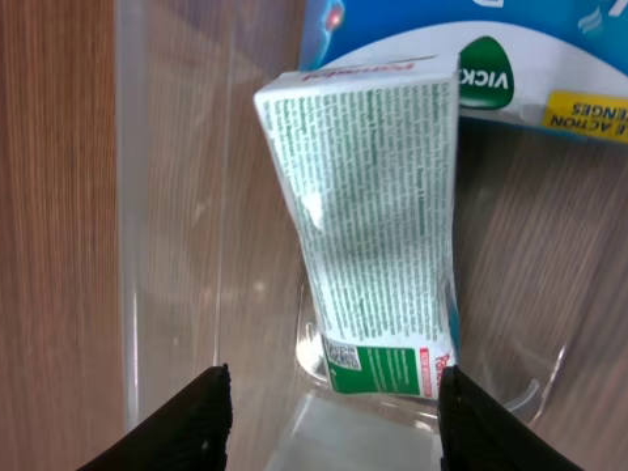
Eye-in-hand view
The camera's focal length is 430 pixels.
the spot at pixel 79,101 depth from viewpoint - 203 mm
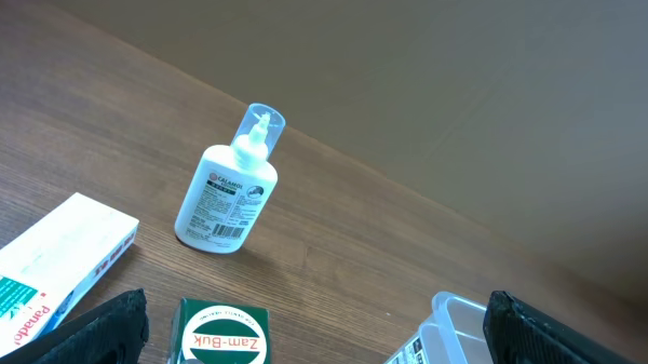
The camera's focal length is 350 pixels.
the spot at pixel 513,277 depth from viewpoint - 610 mm
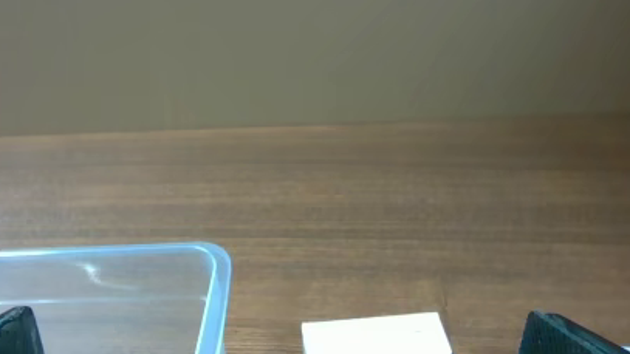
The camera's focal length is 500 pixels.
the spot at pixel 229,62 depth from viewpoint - 592 mm
